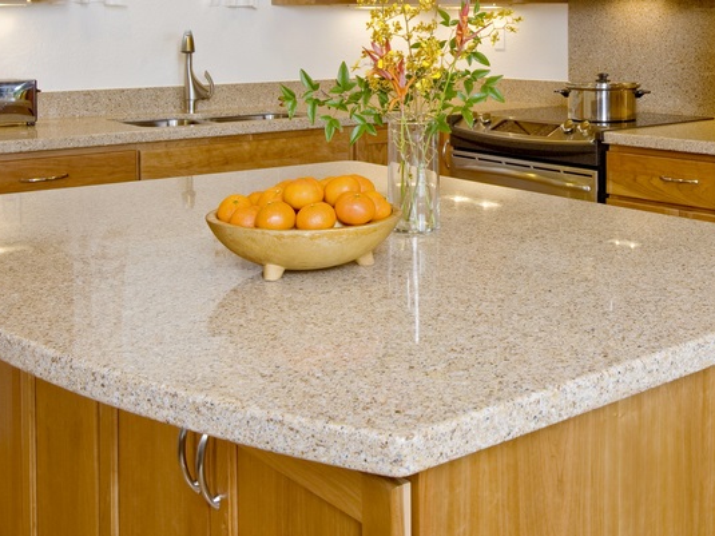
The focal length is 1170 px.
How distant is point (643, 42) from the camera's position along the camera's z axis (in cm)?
440

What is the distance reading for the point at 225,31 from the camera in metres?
4.69

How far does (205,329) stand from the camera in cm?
147

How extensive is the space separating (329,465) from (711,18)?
3.32m

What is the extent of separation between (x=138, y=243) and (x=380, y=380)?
0.89m

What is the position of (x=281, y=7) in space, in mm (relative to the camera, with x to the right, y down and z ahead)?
(-313, -1072, 4806)

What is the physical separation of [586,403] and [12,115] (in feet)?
10.6

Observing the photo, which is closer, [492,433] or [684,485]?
[492,433]

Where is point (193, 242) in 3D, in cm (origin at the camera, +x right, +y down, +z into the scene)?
(-28, -4, 203)

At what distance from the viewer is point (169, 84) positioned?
4.59 meters

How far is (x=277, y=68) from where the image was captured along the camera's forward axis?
15.9 ft

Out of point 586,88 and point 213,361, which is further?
point 586,88

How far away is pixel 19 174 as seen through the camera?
12.0 feet

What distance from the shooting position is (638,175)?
3.61m

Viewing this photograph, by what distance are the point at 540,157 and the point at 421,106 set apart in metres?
1.97

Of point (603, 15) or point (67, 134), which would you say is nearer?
point (67, 134)

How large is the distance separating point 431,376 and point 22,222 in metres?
1.24

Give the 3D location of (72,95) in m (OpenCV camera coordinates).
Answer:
(-1.06, -0.64, 4.36)

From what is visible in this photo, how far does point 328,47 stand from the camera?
196 inches

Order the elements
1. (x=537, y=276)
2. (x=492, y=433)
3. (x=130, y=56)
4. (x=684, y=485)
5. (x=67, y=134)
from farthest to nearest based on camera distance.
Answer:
(x=130, y=56) > (x=67, y=134) > (x=537, y=276) > (x=684, y=485) > (x=492, y=433)

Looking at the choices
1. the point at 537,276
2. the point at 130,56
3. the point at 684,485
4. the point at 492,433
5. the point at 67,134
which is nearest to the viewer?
the point at 492,433

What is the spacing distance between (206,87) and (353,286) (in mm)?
3063

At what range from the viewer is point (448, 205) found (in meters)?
2.38
